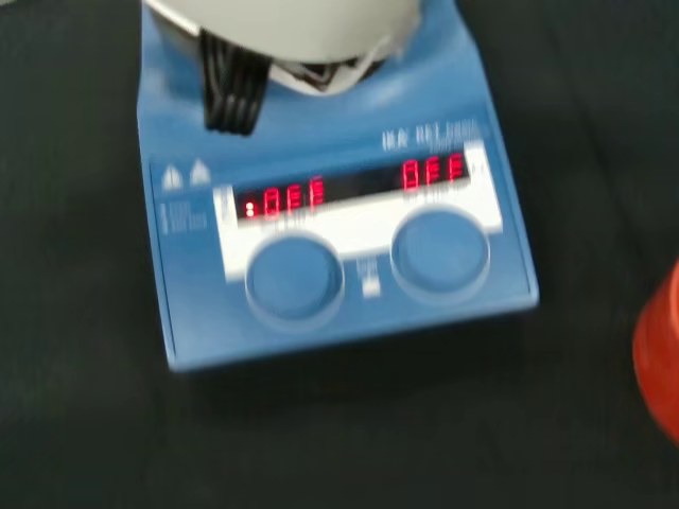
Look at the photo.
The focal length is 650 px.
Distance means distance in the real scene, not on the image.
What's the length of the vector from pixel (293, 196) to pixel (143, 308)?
0.088 metres.
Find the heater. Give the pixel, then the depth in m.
(340, 255), 0.277 metres
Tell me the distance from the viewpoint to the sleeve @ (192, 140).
I can't tell, because I don't see any sleeve.
